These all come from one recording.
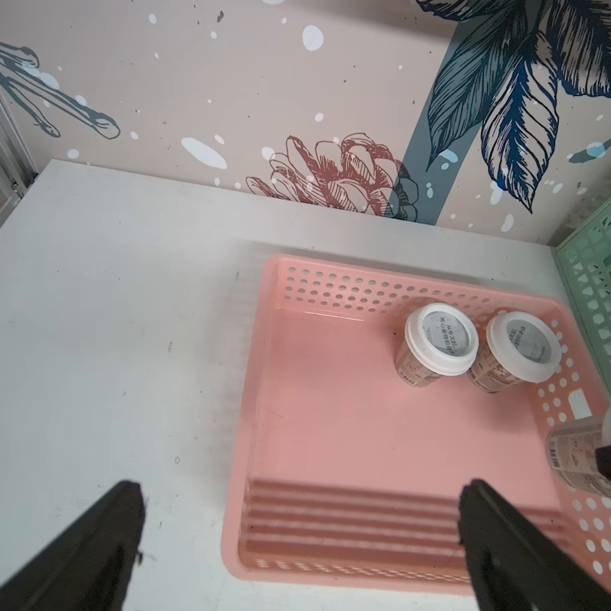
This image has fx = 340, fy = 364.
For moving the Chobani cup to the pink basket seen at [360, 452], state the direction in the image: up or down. down
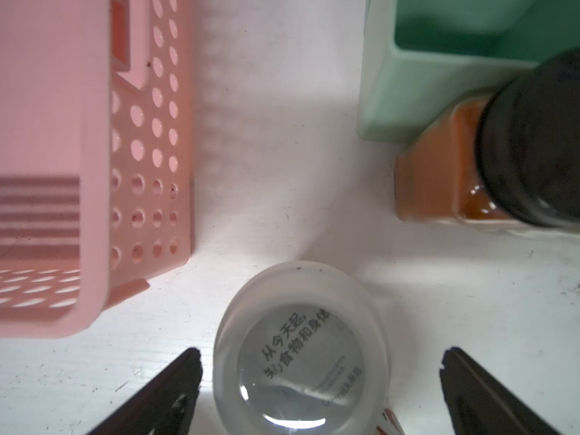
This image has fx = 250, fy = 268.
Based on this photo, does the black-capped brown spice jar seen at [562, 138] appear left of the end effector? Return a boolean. False
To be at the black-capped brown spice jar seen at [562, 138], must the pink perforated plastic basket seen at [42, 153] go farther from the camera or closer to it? closer
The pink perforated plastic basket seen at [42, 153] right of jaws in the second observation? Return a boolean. False
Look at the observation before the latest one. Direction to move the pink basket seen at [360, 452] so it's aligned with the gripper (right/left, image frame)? left
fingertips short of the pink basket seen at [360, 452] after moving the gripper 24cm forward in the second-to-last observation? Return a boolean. False
